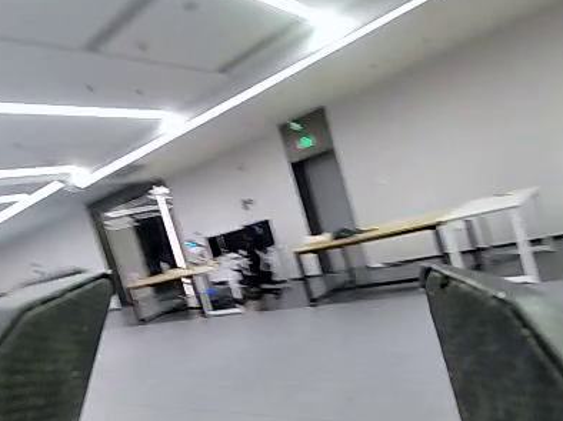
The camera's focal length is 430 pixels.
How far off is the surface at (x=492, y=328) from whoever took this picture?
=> Approximately 7.0 cm.
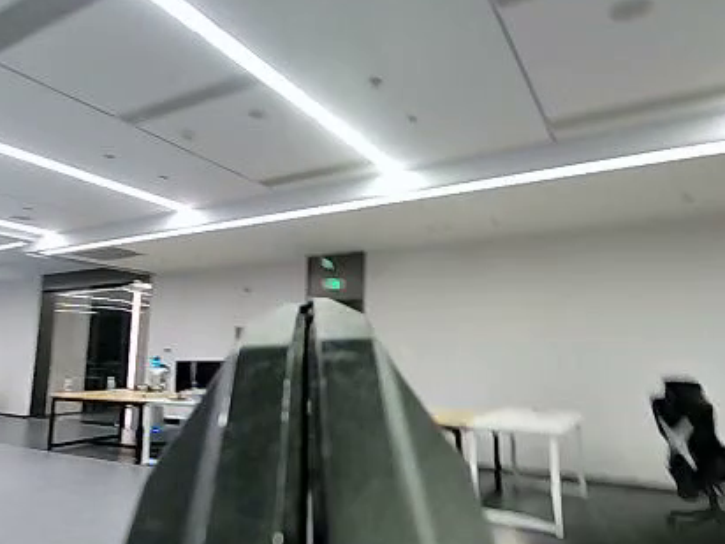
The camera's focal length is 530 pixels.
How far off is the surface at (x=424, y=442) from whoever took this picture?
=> Approximately 6.4 cm.
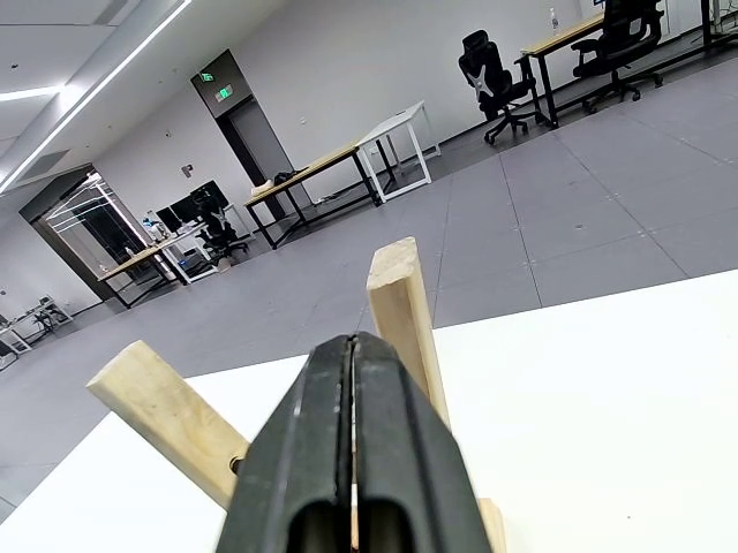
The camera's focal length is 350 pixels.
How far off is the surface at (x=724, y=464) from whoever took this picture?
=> Approximately 22.1 cm.
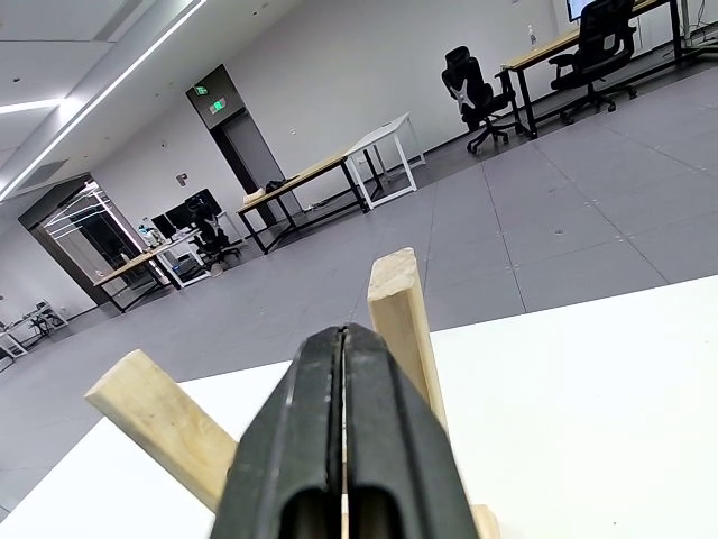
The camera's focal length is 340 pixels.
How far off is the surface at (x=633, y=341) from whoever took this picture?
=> Approximately 31.6 cm.
